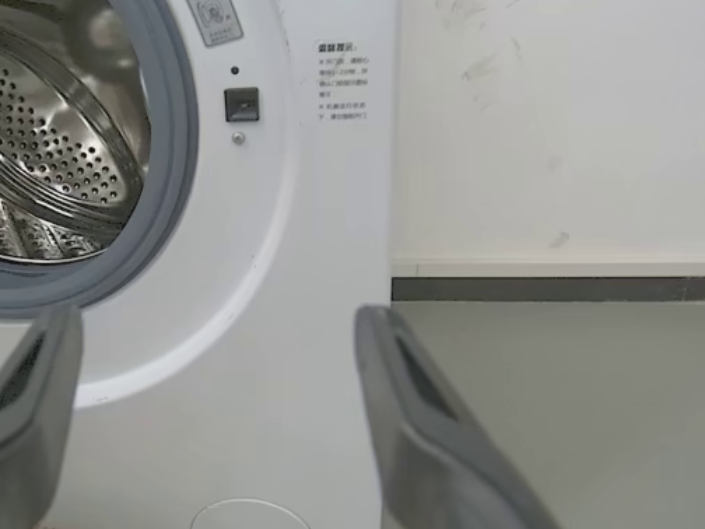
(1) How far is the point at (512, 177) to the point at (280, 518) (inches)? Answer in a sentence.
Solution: They're about 26.6 inches apart.
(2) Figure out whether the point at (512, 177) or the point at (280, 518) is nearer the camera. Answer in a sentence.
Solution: The point at (280, 518) is in front.
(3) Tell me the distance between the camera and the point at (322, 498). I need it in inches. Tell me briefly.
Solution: 23.2 inches or so.
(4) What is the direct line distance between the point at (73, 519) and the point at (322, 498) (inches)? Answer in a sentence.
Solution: My estimate is 9.3 inches.
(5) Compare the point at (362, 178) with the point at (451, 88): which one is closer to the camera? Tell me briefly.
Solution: The point at (362, 178), it seems.
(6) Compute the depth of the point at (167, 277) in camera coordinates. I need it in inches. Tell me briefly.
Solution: 20.1 inches from the camera.
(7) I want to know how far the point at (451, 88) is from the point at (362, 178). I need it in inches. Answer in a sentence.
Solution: My estimate is 24.7 inches.
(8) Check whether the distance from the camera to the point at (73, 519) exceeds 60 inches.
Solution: Nope.
